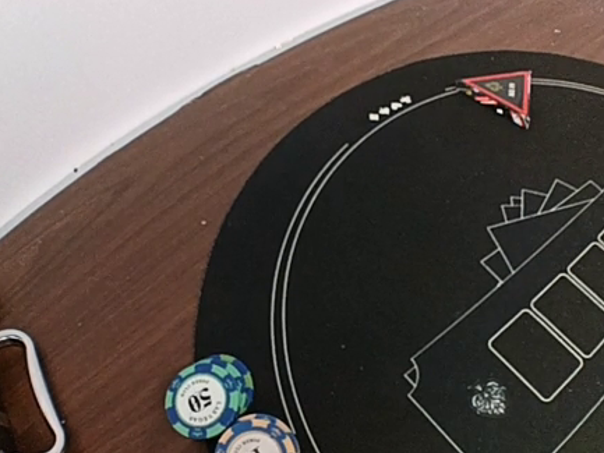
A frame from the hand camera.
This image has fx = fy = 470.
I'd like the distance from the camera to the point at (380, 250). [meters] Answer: Estimated at 0.275 m.
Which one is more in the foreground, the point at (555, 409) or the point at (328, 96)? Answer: Looks like the point at (555, 409).
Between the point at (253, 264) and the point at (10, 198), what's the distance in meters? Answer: About 0.253 m.
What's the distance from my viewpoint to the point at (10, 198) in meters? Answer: The depth is 0.369 m.
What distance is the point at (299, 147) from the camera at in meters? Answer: 0.341 m, roughly.
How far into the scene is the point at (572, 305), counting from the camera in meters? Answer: It's roughly 0.230 m from the lens.
